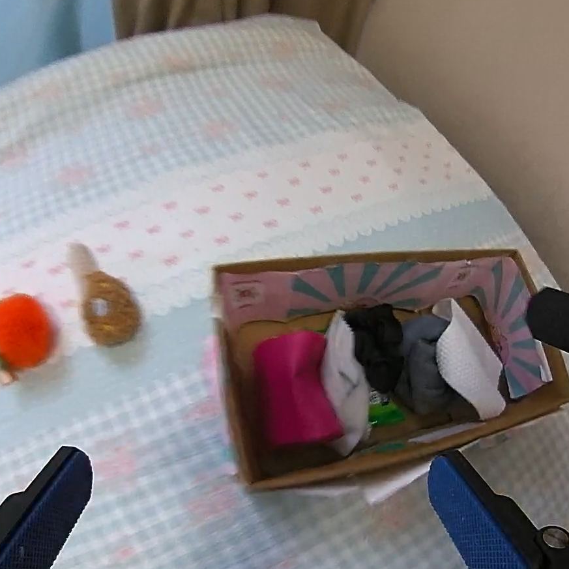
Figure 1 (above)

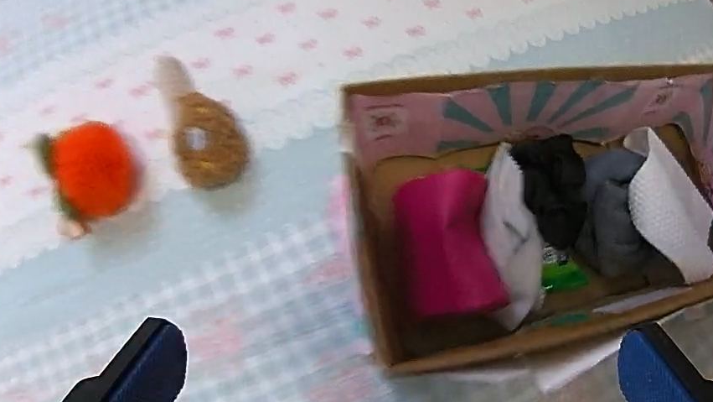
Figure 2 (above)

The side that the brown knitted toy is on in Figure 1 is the left.
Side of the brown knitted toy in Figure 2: left.
